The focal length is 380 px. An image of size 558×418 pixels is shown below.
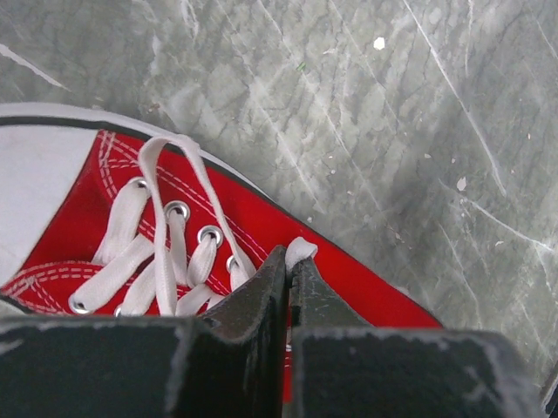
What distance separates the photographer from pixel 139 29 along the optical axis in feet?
0.598

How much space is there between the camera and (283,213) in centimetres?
17.7

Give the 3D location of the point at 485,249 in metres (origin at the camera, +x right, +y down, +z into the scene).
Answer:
(0.128, 0.025, 0.224)

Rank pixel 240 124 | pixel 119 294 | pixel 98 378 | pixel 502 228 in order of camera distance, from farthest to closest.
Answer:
pixel 502 228
pixel 240 124
pixel 119 294
pixel 98 378

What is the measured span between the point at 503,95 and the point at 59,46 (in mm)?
241

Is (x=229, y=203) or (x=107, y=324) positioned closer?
(x=107, y=324)

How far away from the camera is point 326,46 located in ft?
0.652

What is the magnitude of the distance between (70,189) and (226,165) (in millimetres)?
67

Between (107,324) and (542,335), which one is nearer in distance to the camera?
(107,324)

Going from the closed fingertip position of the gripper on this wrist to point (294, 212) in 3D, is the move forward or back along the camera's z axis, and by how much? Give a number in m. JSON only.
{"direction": "forward", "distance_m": 0.051}

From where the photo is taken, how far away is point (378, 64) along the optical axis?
0.205m

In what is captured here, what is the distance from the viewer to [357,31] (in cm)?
20.1

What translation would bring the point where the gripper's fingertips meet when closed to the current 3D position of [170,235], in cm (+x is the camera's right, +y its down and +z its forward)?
(-5.3, -0.7, 1.8)

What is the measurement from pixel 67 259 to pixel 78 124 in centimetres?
5.9

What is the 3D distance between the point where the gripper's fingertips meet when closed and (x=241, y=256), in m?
0.031

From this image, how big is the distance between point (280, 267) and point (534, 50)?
0.737ft

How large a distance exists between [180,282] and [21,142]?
9.1 cm

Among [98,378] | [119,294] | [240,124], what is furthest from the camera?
[240,124]

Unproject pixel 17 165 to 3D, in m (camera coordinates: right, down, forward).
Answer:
(-0.112, -0.018, 0.169)

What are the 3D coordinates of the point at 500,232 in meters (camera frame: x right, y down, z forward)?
(0.139, 0.014, 0.225)

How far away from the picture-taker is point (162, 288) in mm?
159

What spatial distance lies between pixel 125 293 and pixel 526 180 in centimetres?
23.7

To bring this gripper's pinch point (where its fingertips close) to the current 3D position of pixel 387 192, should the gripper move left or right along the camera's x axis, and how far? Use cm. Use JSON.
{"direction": "right", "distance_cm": 5.6}

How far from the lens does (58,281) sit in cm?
16.6

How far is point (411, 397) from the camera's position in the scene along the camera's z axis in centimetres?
2.9

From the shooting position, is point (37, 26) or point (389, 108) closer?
point (37, 26)

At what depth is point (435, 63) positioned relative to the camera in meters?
0.211
